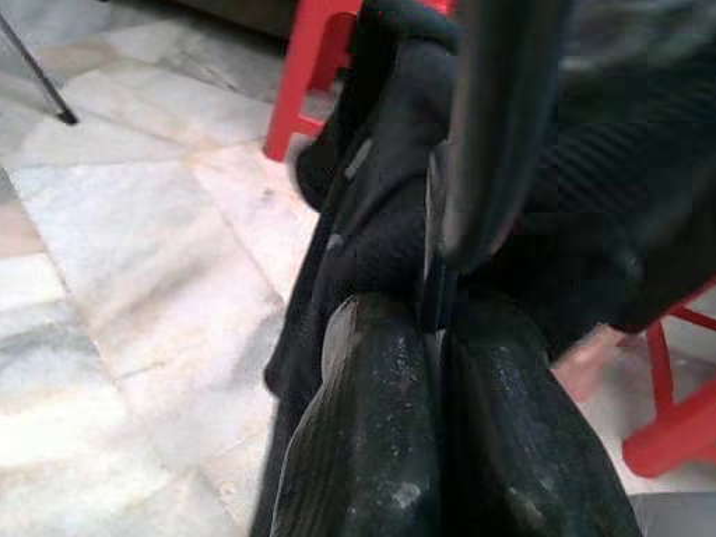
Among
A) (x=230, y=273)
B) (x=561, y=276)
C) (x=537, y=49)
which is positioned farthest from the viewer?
(x=230, y=273)

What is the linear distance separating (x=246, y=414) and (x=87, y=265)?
395mm

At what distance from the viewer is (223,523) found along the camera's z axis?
2.623 ft

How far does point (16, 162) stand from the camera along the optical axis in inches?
44.22

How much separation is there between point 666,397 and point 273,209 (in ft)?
2.839

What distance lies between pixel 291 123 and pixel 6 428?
755mm

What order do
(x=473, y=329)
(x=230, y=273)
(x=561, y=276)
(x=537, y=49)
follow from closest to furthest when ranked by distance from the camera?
(x=537, y=49) < (x=473, y=329) < (x=561, y=276) < (x=230, y=273)

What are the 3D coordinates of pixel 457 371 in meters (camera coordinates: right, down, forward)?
(0.012, 0.013, 0.069)

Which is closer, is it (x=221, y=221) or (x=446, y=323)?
(x=446, y=323)

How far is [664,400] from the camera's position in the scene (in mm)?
1057

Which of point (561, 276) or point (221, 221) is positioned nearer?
point (561, 276)

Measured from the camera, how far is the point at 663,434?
97.9cm

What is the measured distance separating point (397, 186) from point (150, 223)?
1.067 meters

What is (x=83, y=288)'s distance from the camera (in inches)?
38.54

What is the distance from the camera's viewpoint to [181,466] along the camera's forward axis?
83.3cm

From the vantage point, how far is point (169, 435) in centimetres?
85.6

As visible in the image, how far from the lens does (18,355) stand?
88.7cm

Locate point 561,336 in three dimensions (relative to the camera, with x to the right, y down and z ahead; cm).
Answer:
(3.8, 1.3, 10.5)

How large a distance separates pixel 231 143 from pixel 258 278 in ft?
1.265

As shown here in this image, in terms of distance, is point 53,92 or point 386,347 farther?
point 53,92

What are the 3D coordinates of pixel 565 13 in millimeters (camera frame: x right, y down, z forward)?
(18, -23, 50)

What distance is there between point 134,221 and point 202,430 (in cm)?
44.0

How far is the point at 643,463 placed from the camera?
40.08 inches
